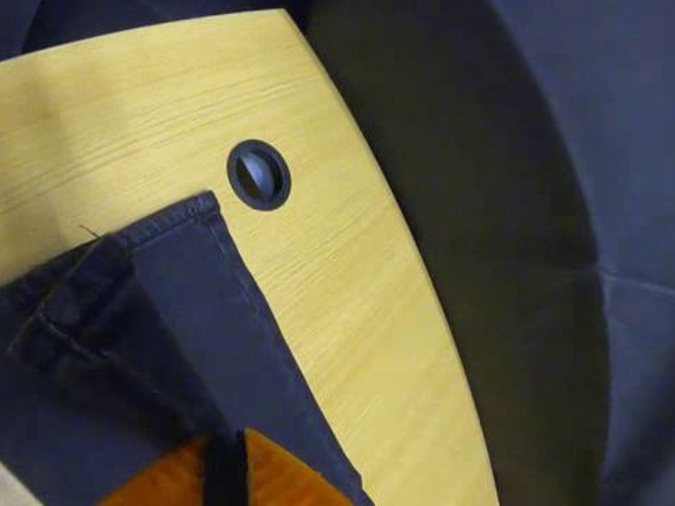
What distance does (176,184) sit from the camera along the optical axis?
249 millimetres

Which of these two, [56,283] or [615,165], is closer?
[56,283]

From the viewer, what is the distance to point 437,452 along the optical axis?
410 mm

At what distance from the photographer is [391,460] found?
35.4 centimetres

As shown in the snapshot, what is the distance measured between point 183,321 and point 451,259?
259mm

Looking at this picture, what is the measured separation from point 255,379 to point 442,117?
25.8 cm

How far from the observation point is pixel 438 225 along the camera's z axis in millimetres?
392

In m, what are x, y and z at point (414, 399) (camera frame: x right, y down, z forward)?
(0.077, 0.151, 0.391)

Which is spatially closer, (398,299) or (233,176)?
(233,176)

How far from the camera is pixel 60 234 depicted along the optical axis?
19.2 cm

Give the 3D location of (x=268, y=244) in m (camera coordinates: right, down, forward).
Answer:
(-0.046, -0.006, 0.294)

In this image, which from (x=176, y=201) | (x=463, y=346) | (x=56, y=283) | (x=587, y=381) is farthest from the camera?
(x=463, y=346)

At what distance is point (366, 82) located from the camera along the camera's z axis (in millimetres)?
356

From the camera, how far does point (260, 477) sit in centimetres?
10.9

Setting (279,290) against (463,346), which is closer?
(279,290)

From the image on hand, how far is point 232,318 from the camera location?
0.835ft

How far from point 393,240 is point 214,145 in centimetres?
19.1

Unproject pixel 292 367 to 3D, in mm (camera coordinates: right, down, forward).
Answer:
(-28, 85, 283)

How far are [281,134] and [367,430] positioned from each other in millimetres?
272

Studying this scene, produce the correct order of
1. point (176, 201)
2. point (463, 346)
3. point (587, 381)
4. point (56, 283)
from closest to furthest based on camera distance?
point (56, 283) → point (176, 201) → point (587, 381) → point (463, 346)

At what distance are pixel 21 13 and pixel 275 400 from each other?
0.518 metres

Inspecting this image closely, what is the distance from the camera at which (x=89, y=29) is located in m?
0.412

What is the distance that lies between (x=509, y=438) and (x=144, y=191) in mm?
440
